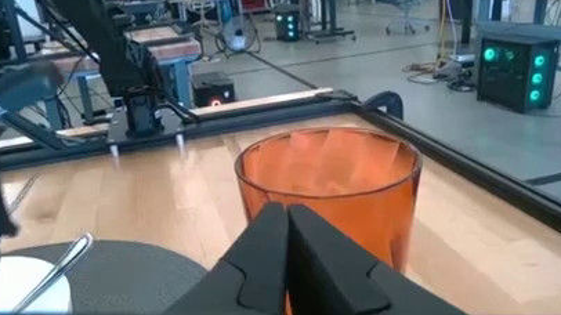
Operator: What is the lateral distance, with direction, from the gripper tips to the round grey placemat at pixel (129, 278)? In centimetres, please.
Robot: 12.6 centimetres left
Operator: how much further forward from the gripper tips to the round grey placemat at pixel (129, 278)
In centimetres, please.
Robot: 27.7 centimetres
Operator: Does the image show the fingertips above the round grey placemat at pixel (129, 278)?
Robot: yes
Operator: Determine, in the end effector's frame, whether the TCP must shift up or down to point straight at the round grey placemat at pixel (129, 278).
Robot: down
